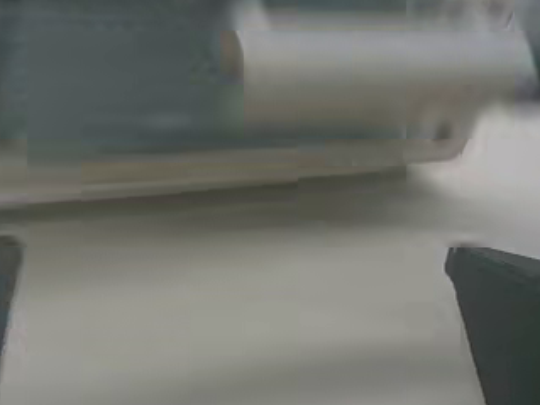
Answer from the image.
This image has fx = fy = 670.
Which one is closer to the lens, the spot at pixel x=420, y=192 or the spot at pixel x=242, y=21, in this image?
spot at pixel x=242, y=21
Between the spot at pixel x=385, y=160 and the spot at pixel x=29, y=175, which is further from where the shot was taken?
spot at pixel x=385, y=160
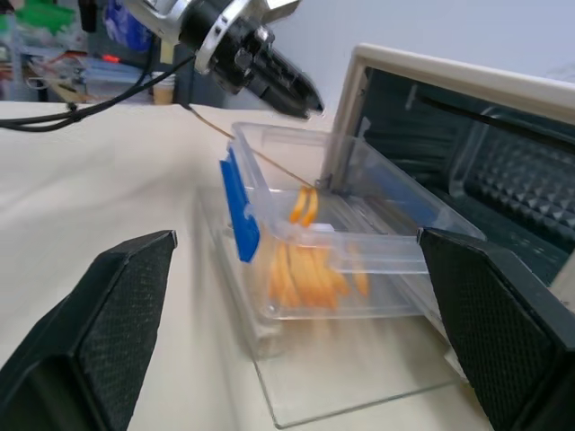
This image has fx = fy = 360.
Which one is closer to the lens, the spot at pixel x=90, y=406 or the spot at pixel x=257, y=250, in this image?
spot at pixel x=90, y=406
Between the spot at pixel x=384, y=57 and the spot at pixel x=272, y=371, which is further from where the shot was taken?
spot at pixel x=384, y=57
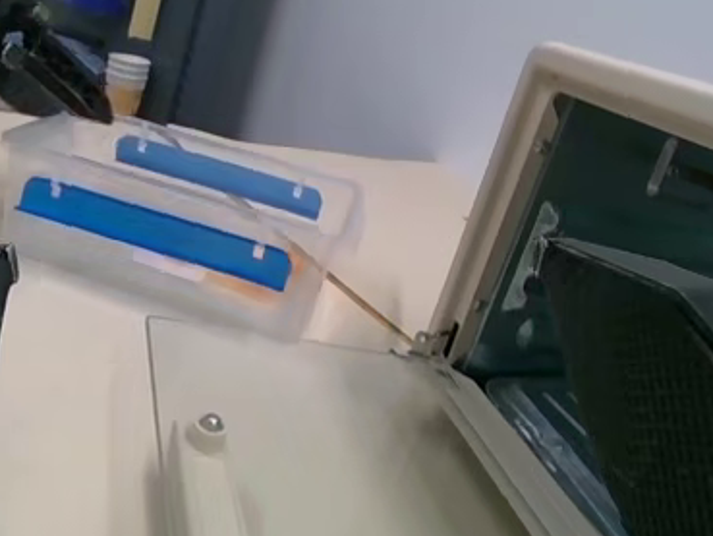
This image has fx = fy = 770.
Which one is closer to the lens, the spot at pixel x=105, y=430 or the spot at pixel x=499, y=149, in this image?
spot at pixel x=105, y=430
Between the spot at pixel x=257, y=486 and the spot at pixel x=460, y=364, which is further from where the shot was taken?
spot at pixel x=460, y=364
